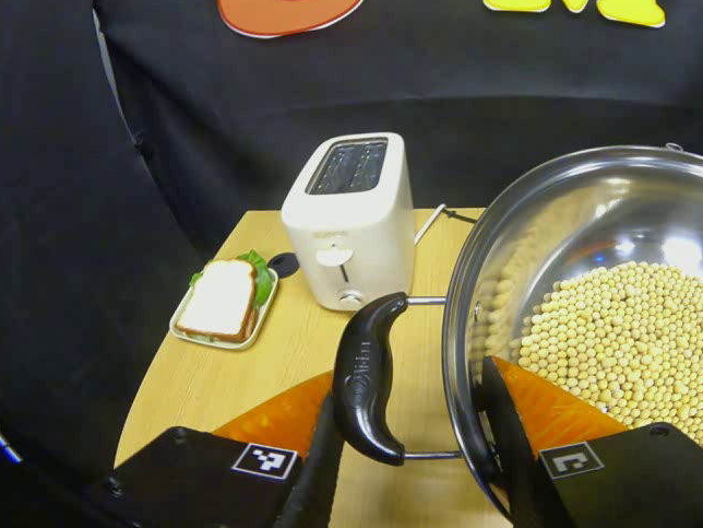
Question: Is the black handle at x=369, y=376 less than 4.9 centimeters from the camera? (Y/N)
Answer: N

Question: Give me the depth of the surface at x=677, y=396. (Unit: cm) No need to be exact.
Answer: approximately 11 centimeters

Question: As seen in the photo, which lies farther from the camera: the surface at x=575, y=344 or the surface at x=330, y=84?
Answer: the surface at x=330, y=84

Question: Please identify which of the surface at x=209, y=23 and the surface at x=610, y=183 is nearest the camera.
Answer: the surface at x=610, y=183

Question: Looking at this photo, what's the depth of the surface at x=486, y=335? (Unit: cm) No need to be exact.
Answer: approximately 15 centimeters

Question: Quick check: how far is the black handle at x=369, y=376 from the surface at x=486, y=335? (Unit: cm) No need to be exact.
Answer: approximately 7 centimeters

